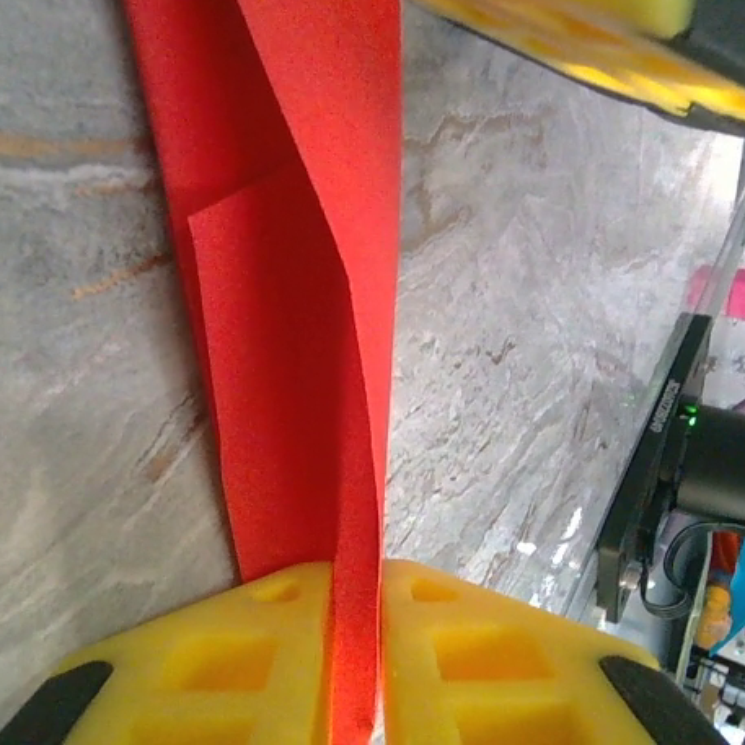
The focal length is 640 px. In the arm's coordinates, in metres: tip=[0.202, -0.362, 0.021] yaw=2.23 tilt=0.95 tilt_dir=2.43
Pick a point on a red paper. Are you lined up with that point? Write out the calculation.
Red paper: pixel (269, 61)
Going straight down, the gripper lands at: (349, 595)
Error right in the image ≈ -0.011 m
Error up in the image ≈ 0.071 m
Image right, in the arm's axes = (cos(yaw), sin(yaw)) = (cos(2.23), sin(2.23)) = (-0.612, 0.790)
Image up, in the arm's axes = (-sin(yaw), cos(yaw)) = (-0.790, -0.612)
Move = error right × image right + error up × image up = -0.011 × (-0.612, 0.790) + 0.071 × (-0.790, -0.612) = (-0.049, -0.052) m
New position = tip + move = (0.202, -0.362) + (-0.049, -0.052) = (0.153, -0.414) m
Distance to move = √((-0.049)² + (-0.052)²) = 0.071 m
Lined up (within 0.02 m)? 0.071 ≥ 0.02, so no
